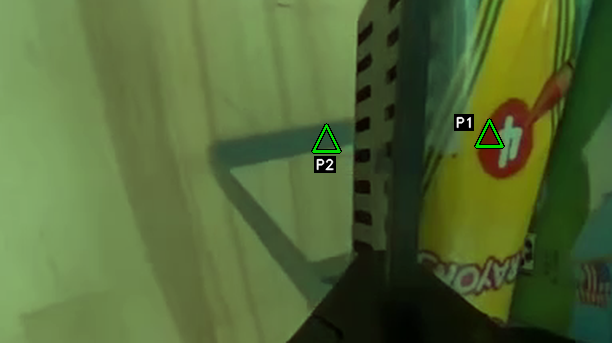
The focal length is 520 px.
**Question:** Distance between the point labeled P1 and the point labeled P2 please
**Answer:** 189 mm

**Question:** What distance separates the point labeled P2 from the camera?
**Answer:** 303 mm

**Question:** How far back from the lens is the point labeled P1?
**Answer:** 117 mm

